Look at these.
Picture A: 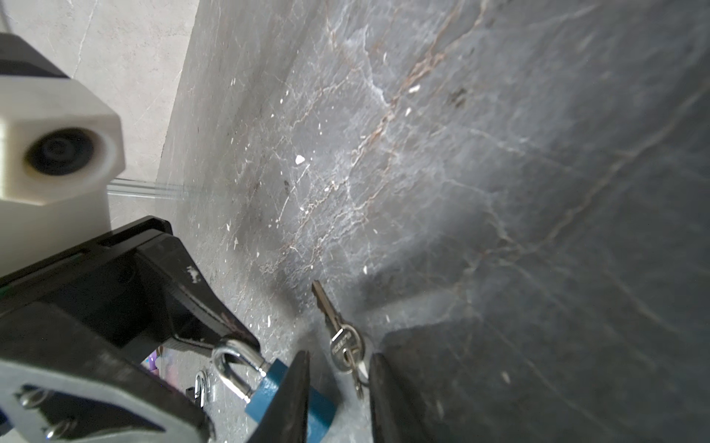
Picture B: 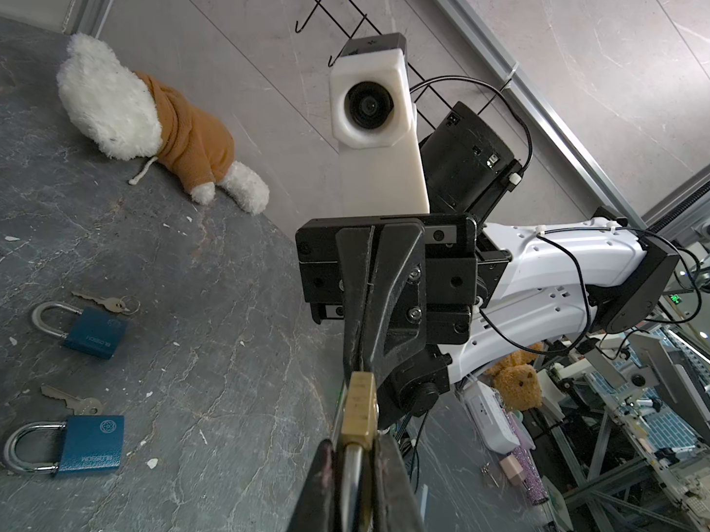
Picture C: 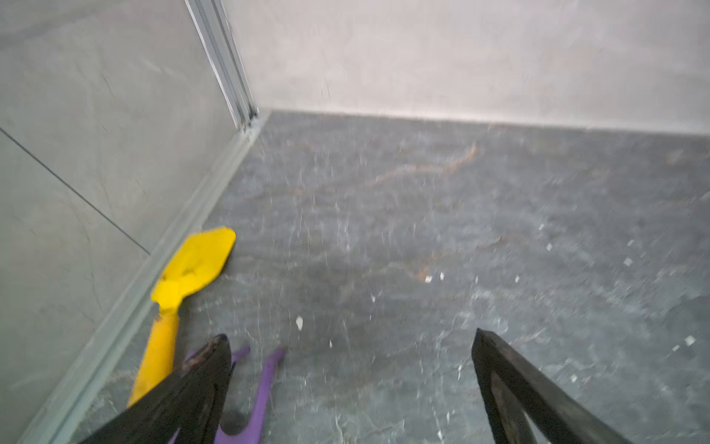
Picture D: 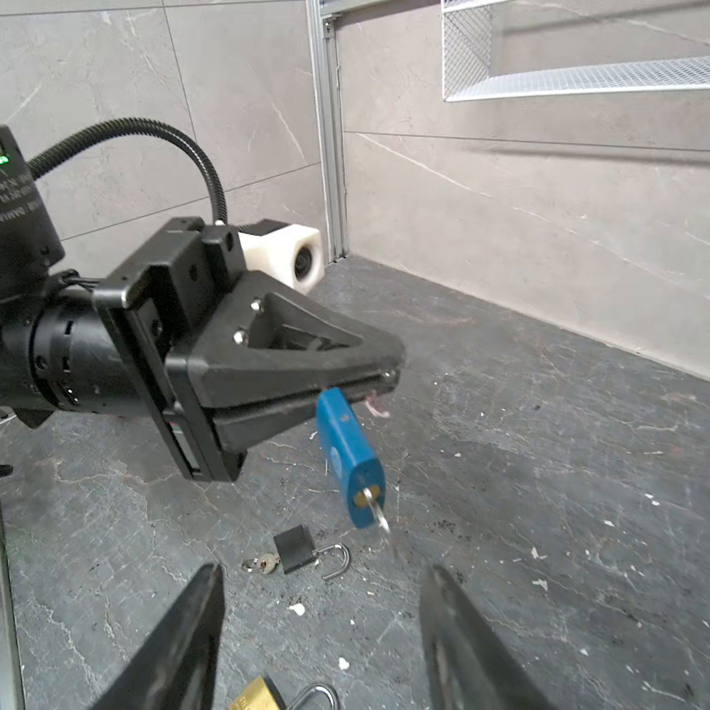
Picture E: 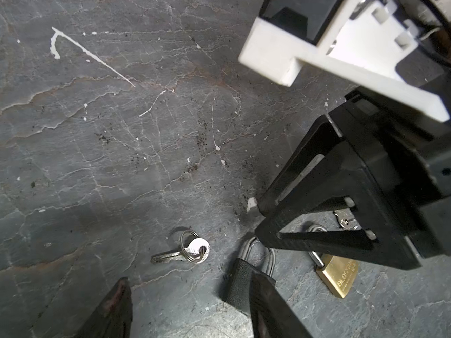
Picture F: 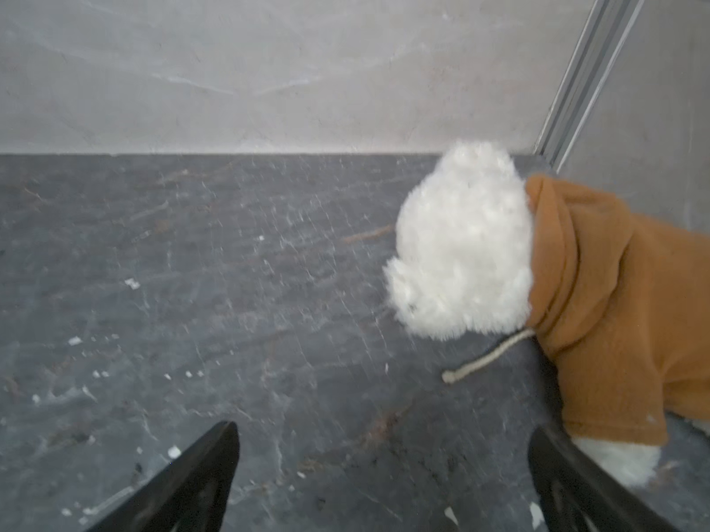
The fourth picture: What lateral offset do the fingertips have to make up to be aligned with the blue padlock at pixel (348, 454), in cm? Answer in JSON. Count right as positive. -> {"right_cm": 1.0}
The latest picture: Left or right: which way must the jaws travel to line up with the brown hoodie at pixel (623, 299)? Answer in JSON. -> {"answer": "right"}
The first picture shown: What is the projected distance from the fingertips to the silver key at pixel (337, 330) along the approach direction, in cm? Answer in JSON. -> {"answer_cm": 2.0}
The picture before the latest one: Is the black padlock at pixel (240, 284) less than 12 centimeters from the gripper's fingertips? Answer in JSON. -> {"answer": true}
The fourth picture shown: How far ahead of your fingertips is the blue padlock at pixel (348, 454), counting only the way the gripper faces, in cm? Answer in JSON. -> {"answer_cm": 4.0}
